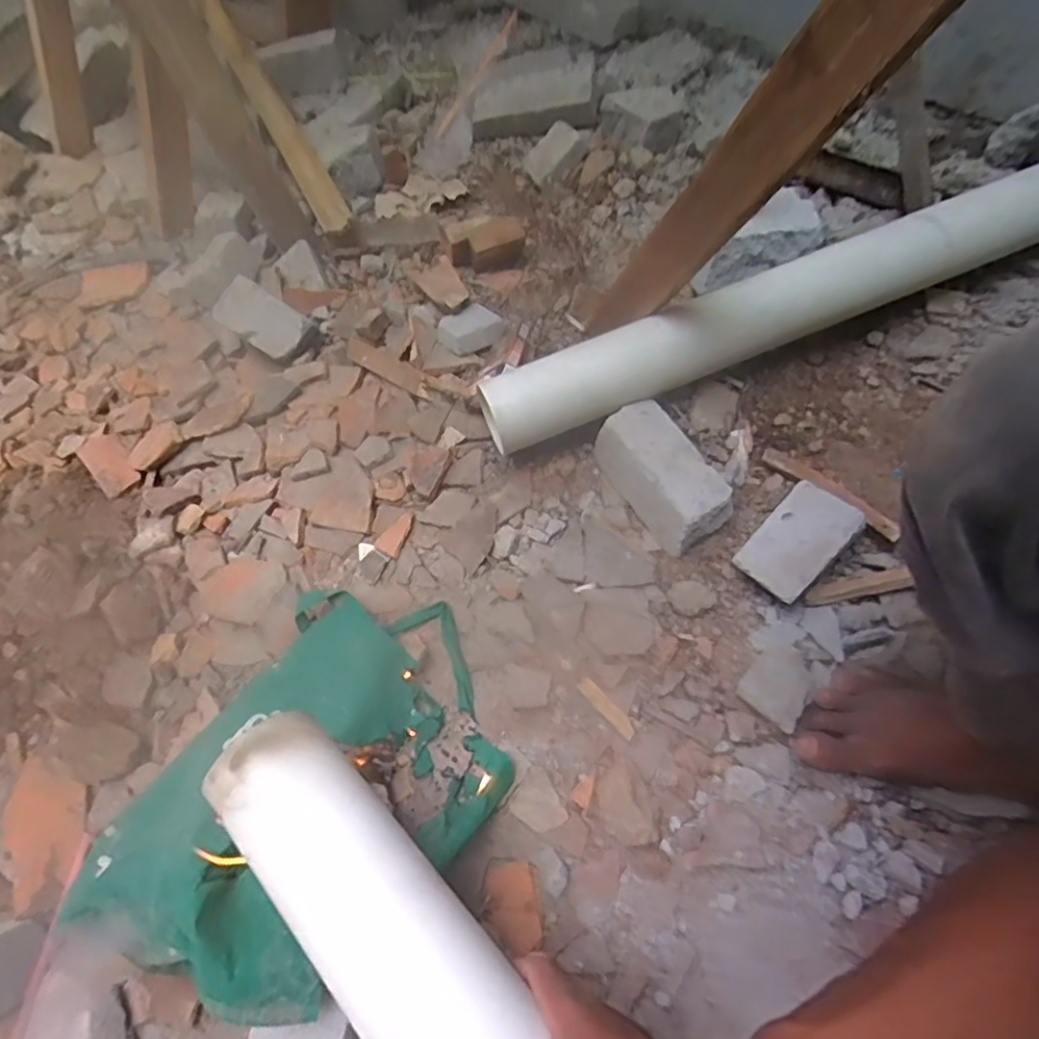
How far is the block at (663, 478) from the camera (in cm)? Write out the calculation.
Endpoints: (615, 412), (712, 534)
Real size ≈ 17.4 cm
Size in the image = √((712 − 615)² + (534 − 412)²) = 156 px
Focal length ≈ 640 px
Distance from the camera = focal length × real size / size in the image = 640 × 17.4 / 156 = 71.4 cm
